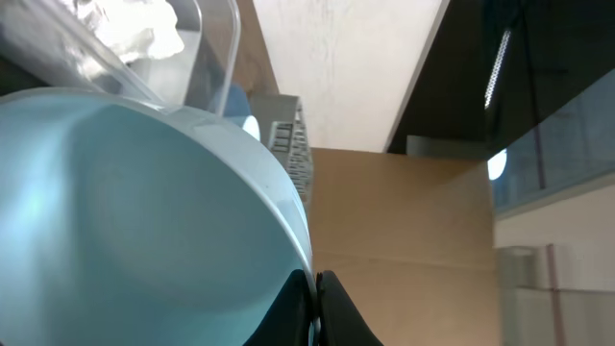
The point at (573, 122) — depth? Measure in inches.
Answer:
90.4 in from the camera.
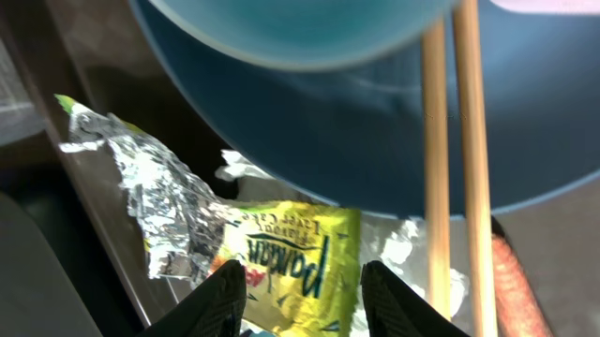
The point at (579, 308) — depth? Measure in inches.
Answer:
7.5 in from the camera.
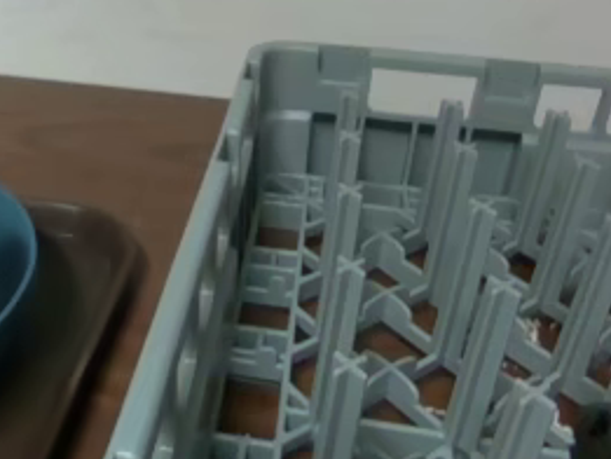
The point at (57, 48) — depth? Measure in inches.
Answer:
23.9 in from the camera.
